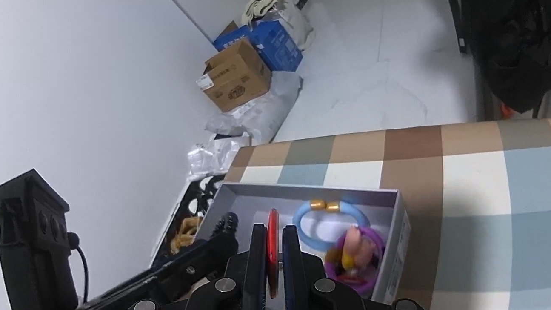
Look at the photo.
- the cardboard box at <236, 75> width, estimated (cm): 29
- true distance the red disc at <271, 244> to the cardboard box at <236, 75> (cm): 105
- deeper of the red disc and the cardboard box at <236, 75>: cardboard box
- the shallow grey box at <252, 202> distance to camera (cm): 28
